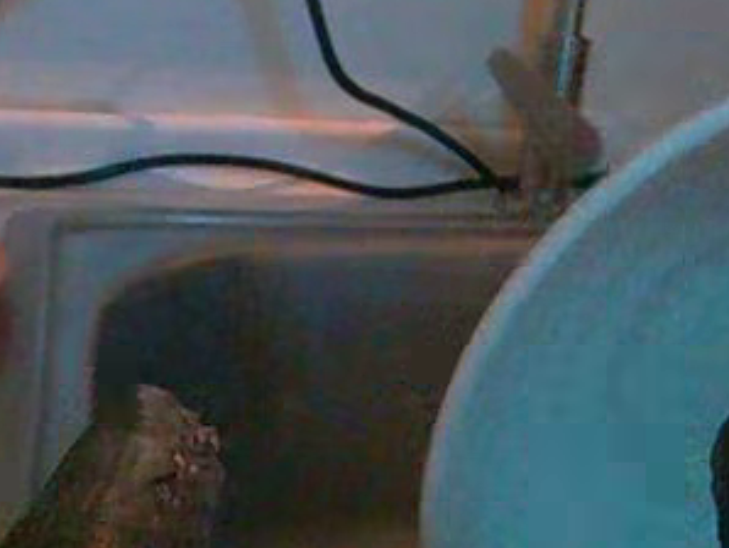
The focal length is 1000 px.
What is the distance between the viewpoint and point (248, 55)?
53.5 cm

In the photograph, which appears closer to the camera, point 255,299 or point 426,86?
point 255,299

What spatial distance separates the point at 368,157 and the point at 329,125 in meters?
0.027

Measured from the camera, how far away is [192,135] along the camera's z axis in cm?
53.2

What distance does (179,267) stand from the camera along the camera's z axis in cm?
41.9

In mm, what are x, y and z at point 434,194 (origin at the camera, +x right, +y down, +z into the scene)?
(37, -43, 554)

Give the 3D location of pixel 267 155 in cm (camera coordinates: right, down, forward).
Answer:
(-5.4, -6.2, 54.0)

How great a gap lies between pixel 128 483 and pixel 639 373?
0.129m

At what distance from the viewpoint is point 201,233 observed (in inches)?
17.86

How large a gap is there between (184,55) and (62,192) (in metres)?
0.097

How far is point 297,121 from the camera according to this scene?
547 millimetres

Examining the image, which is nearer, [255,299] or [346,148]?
[255,299]

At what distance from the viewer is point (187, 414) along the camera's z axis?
0.305ft

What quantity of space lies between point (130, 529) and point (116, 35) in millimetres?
475

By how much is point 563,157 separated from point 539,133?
0.018m

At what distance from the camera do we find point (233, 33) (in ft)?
1.740

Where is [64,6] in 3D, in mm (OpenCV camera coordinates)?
(-150, -132, 504)

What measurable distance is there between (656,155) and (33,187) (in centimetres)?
41.6

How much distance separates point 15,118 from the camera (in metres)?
0.505

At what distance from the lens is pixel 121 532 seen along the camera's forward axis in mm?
73
